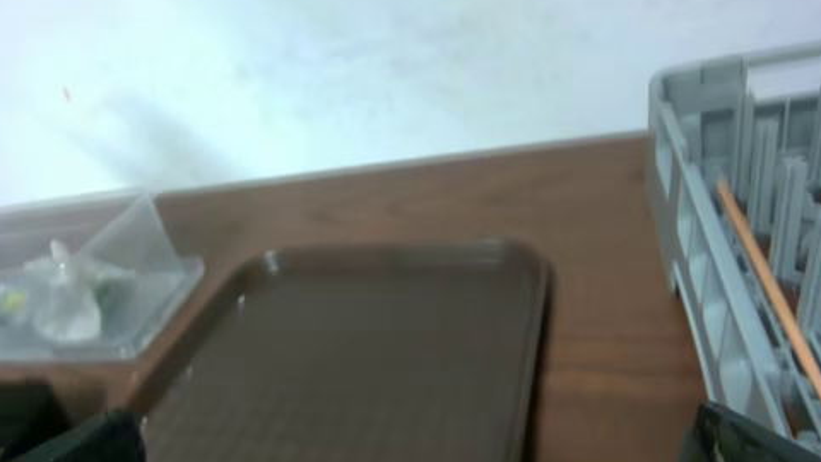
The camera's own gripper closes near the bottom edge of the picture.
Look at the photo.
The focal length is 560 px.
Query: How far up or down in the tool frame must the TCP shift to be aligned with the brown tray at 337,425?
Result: 18.4 cm down.
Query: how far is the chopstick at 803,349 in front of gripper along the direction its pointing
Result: 17.6 cm.
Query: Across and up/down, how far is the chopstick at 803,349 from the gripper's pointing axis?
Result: 21.3 cm right; 9.9 cm down.
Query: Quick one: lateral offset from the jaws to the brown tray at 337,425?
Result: 4.5 cm left.
